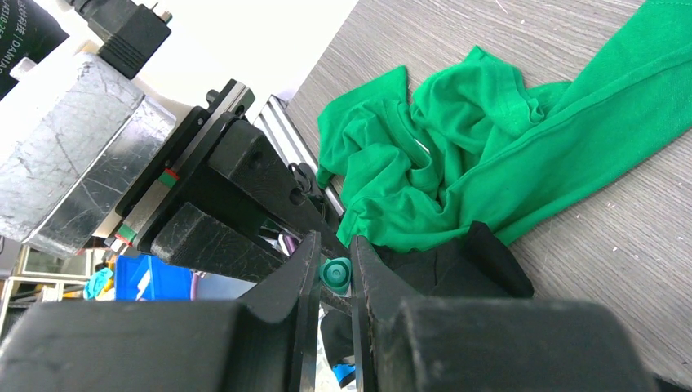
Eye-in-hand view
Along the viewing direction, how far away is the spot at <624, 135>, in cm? 26.1 cm
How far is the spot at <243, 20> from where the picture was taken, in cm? 55.8 cm
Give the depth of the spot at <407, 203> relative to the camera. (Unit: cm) 35.8 cm
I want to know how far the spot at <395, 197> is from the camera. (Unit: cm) 36.5 cm
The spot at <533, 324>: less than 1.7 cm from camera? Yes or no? No
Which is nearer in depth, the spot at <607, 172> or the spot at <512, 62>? The spot at <607, 172>
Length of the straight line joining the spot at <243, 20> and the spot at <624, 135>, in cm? 52.9 cm
